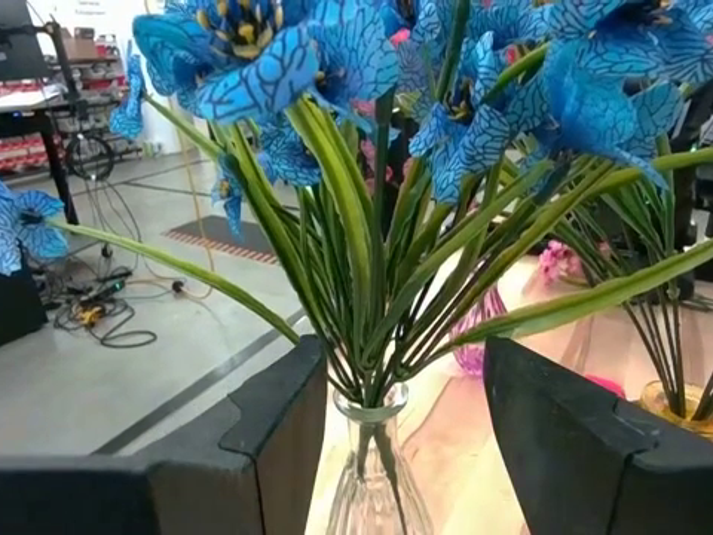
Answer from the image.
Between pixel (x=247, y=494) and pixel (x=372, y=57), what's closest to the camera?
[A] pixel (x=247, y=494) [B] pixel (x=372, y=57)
A
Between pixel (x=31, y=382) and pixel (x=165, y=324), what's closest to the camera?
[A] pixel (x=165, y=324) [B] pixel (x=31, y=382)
B
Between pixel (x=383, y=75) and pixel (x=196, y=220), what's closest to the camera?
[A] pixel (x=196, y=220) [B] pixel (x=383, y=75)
B
